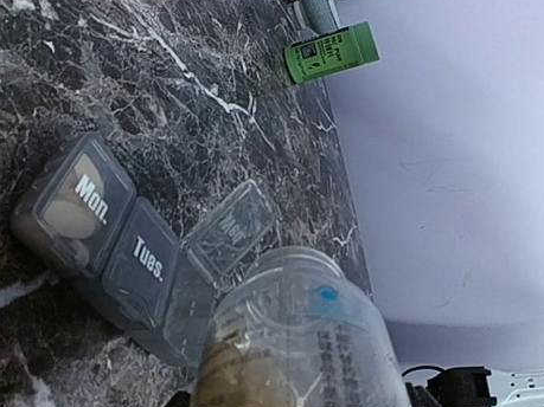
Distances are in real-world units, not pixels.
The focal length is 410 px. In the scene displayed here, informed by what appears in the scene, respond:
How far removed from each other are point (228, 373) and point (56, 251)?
0.185 ft

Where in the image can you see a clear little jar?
(313, 369)

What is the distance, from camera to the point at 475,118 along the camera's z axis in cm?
67.2

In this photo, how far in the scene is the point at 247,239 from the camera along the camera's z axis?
0.172 m

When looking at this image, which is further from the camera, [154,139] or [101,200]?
[154,139]

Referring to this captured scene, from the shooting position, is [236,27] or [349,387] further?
[236,27]

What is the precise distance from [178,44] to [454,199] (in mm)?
608

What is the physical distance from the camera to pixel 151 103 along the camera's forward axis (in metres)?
0.188

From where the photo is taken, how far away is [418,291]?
707 millimetres

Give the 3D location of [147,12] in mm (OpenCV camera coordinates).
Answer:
(-69, -104, 198)

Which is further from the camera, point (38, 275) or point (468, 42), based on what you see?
point (468, 42)

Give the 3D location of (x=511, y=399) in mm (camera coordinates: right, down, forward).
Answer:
(304, 255, 418)

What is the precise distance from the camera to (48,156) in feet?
0.404

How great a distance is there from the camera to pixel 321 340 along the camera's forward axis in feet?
0.257

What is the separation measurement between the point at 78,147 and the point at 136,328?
0.193 feet

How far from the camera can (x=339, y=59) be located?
44.2 centimetres

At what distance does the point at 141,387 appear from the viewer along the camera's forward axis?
5.43 inches
